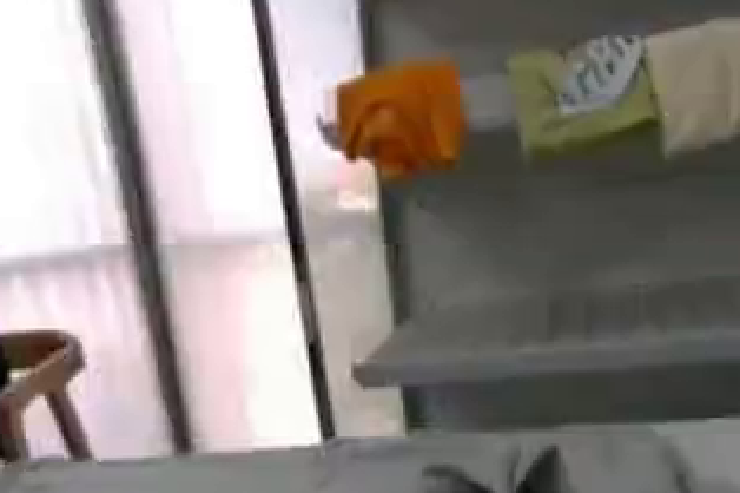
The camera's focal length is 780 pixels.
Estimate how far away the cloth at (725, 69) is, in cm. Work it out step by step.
True size ≈ 15.8 cm
Opposite edges: (717, 19), (737, 135)
Size in pixels = √((737 - 717)² + (135 - 19)²) = 118 px
Distance = focal length × true size / size in pixels = 780 × 15.8 / 118 = 104.4 cm
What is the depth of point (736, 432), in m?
0.568
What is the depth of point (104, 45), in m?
1.814
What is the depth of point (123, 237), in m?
1.924
